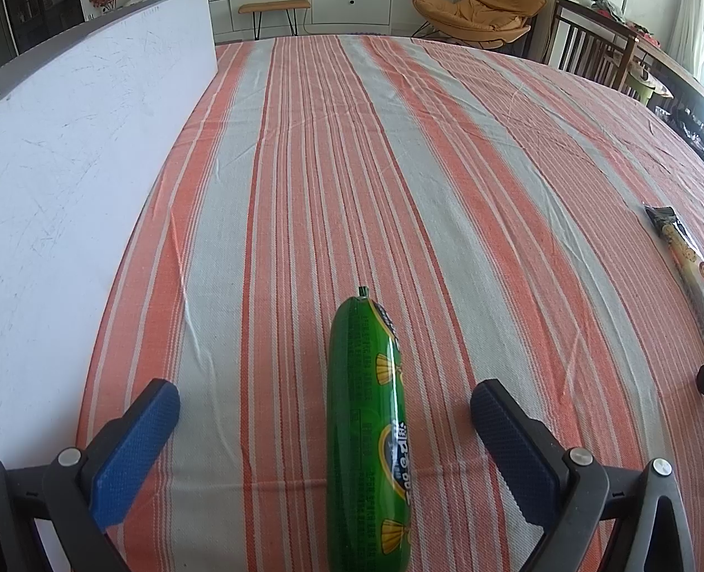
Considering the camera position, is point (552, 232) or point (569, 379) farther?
point (552, 232)

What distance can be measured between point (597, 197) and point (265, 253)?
0.754 feet

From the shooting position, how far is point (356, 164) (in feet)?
0.613

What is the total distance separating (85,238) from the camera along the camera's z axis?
106 millimetres

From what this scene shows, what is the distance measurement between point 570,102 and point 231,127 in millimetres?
396

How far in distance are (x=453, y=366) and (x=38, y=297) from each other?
0.147 m

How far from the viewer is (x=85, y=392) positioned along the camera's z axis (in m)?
0.099

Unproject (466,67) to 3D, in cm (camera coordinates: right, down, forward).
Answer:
(14.1, -25.5, 32.8)

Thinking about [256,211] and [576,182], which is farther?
[576,182]

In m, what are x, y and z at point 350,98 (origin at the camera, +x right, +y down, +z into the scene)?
(0.002, -0.148, 0.242)

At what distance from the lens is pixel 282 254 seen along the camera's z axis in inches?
5.71

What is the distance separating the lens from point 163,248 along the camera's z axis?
143 millimetres

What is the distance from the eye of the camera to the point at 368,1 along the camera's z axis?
1865 mm

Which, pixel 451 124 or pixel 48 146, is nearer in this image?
pixel 48 146

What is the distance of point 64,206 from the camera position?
0.295ft

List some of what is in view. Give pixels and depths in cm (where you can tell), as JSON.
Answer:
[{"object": "striped tablecloth", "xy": [374, 153], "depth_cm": 19.6}, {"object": "white board", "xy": [11, 212]}, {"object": "green-wrapped sausage", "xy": [365, 452], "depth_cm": 8.1}]

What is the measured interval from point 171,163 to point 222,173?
0.041 meters

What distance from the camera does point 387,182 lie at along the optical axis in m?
0.179
